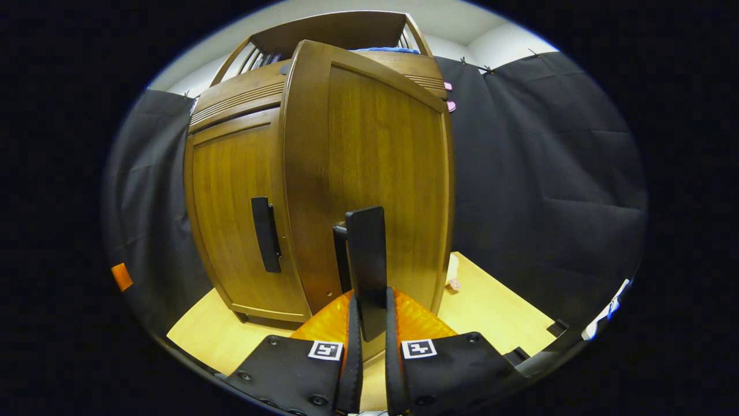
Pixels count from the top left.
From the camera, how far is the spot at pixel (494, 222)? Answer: About 37.5 in
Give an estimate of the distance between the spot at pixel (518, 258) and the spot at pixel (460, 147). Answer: About 32.0 in
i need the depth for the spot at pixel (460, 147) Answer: About 34.9 in
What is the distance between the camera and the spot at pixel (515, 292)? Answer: About 29.8 in
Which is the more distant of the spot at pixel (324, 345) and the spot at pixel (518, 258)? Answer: The spot at pixel (518, 258)
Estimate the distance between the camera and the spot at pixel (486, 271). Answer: About 39.6 in
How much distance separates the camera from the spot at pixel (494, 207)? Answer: About 36.8 in
